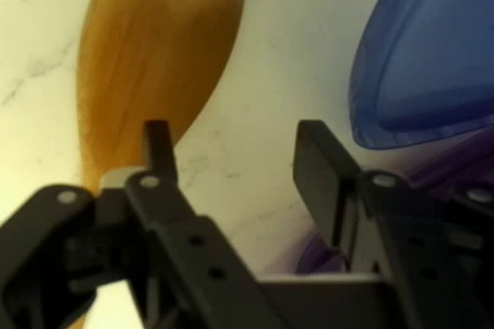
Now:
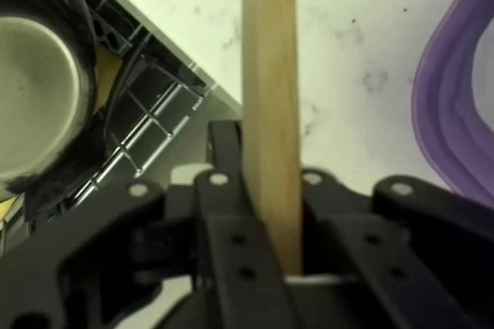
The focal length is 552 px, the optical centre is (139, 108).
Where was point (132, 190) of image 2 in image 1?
on the gripper
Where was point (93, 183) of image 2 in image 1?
out of view
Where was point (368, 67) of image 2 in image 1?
hidden
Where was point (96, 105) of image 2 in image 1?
out of view
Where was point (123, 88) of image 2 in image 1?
out of view
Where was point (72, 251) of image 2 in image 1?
on the gripper
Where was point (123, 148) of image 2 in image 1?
out of view
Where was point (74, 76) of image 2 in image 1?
out of view
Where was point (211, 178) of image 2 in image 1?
on the gripper
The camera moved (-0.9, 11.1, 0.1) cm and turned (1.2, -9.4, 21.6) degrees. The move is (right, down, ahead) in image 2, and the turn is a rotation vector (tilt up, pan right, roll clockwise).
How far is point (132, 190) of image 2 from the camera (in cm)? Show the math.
In image 1: it moves with the camera, so can't triangulate
Estimated depth ≈ 12.3 cm
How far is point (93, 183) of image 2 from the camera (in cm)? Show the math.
In image 1: out of view, so can't triangulate
Estimated depth ≈ 51.9 cm
